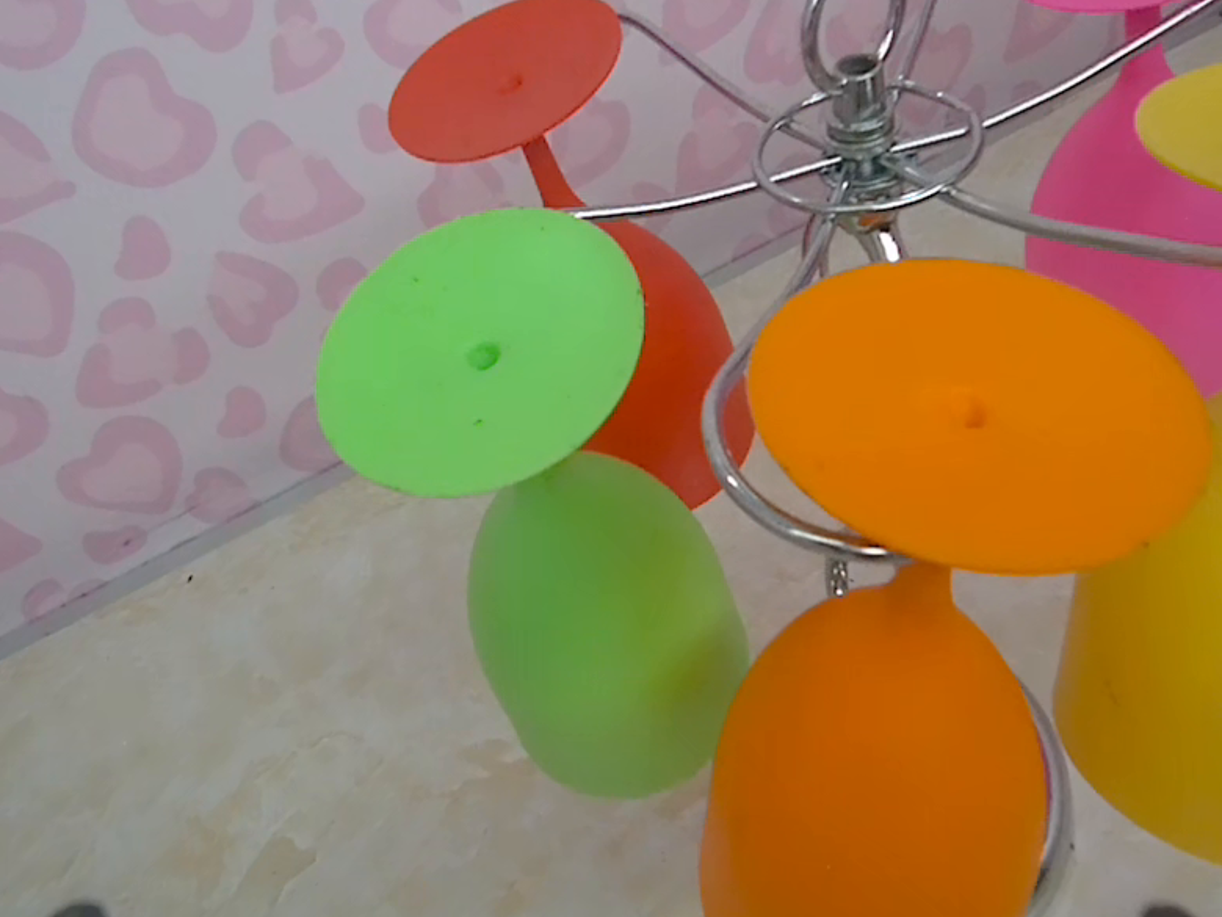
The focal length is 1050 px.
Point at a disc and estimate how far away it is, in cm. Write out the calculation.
Location: (477, 362)
Edges: (325, 431), (637, 275)
Size in the image = sqrt((637 - 325)**2 + (431 - 275)**2) = 349 px
True size ~ 7.5 cm
Depth = focal length * true size / size in the image = 1050 * 7.5 / 349 = 22.6 cm
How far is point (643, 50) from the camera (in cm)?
67.0
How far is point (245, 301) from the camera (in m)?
0.647
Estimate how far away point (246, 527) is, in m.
0.704
